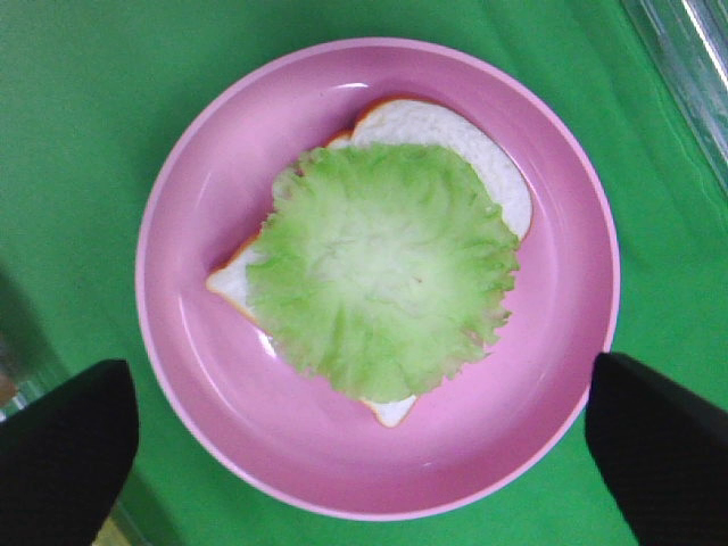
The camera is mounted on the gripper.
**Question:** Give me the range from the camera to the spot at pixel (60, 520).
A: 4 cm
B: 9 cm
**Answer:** B

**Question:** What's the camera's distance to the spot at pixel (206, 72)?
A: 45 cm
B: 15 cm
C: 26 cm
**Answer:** C

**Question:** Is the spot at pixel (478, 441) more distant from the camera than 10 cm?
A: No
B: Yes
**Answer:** B

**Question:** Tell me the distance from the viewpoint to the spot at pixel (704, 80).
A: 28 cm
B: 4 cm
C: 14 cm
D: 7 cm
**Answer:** A

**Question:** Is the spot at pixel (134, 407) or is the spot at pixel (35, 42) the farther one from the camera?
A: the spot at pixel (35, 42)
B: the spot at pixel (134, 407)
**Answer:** A

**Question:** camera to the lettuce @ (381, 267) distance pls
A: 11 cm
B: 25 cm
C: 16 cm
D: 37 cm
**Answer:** B

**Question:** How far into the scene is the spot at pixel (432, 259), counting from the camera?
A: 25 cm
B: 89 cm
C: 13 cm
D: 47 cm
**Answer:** A

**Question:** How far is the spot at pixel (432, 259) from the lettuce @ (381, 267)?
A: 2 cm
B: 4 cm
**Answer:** A

